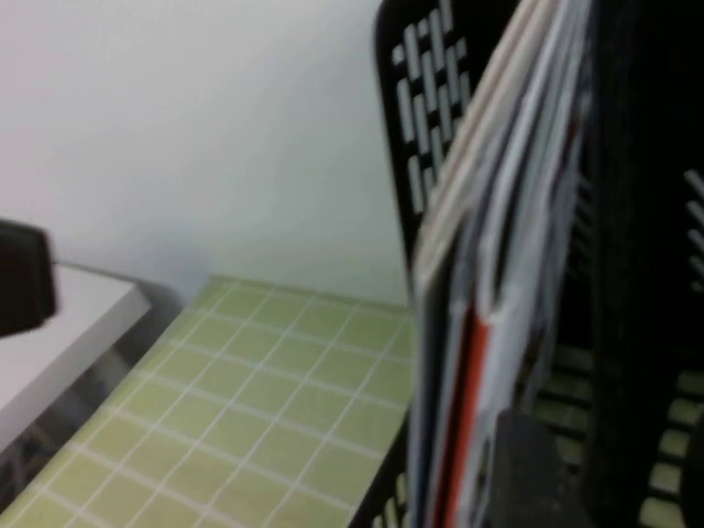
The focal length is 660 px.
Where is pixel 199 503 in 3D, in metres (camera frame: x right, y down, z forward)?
(-0.100, 0.162, 0.467)

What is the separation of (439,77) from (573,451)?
0.24 metres

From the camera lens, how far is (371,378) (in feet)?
1.65

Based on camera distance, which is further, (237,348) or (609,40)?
(237,348)

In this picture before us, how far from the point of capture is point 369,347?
0.53m

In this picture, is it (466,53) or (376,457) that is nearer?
(466,53)

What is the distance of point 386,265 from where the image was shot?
518 mm

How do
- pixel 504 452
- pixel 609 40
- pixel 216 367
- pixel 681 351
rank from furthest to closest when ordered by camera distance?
pixel 216 367 → pixel 681 351 → pixel 609 40 → pixel 504 452

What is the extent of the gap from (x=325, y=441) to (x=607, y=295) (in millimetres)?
251

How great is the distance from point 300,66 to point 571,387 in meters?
0.27

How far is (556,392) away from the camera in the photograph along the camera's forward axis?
0.44m

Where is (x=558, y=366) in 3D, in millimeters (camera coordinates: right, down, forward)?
(146, 65, 455)

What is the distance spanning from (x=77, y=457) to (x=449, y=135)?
15.79 inches

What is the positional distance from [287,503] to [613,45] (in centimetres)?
33.7

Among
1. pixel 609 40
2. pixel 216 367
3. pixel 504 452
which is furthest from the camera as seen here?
pixel 216 367

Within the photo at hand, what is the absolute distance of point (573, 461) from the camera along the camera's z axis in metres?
0.40

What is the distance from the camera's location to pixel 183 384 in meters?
0.56

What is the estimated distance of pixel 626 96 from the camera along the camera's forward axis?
0.885 ft

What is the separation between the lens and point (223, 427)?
0.51 m

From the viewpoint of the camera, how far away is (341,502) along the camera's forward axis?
434mm

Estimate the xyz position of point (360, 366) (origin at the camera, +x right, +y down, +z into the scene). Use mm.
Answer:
(13, 74, 514)

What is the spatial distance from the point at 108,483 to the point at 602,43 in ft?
1.47

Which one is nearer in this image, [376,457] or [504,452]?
[504,452]
